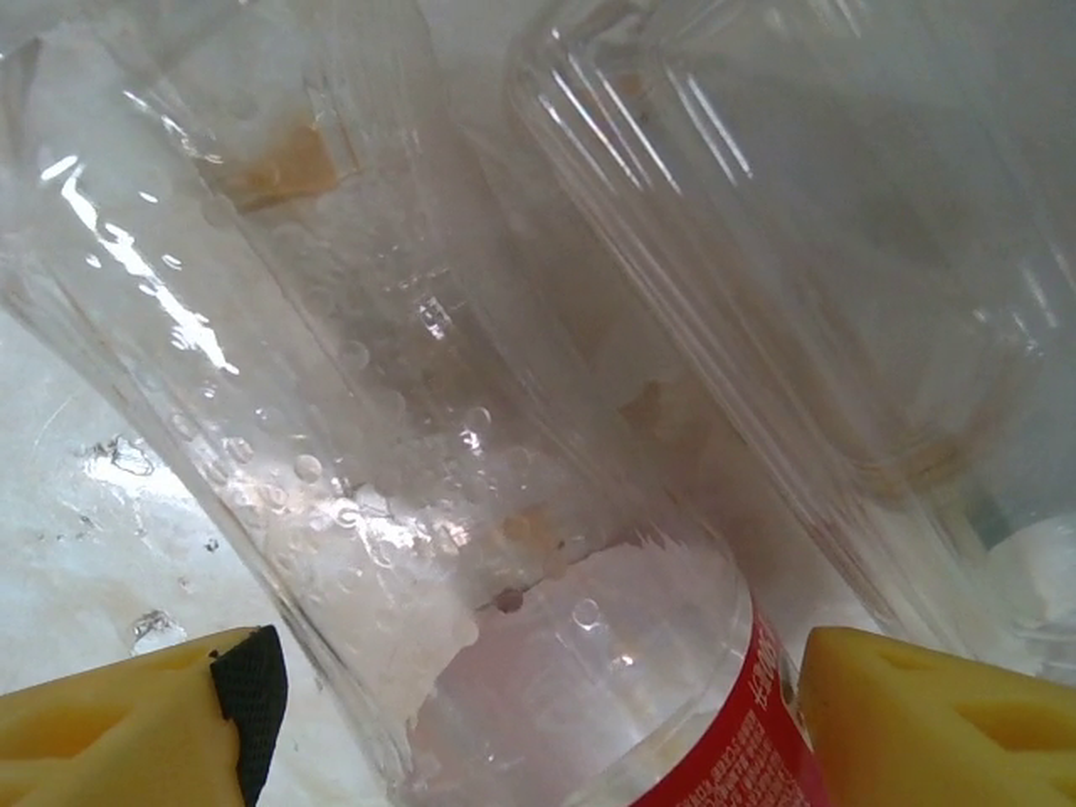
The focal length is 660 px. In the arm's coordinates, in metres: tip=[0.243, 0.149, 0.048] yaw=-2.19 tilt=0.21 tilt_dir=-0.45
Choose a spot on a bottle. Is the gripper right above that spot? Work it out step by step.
Bottle: pixel (256, 234)
Spot straight below the gripper: (547, 537)
Gap right in the picture ≈ -0.052 m
Gap up in the picture ≈ 0.059 m
Picture right, in the arm's axes = (cos(yaw), sin(yaw)) = (cos(-2.19), sin(-2.19)) = (-0.580, -0.814)
Picture up, in the arm's axes = (-sin(yaw), cos(yaw)) = (0.814, -0.580)
Move = gap right × picture right + gap up × picture up = -0.052 × (-0.580, -0.814) + 0.059 × (0.814, -0.580) = (0.078, 0.008) m
New position = tip + move = (0.243, 0.149) + (0.078, 0.008) = (0.321, 0.157) m
Distance to move = √(0.078² + 0.008²) = 0.078 m
Lined up (within 0.02 m)? 0.078 ≥ 0.02, so no
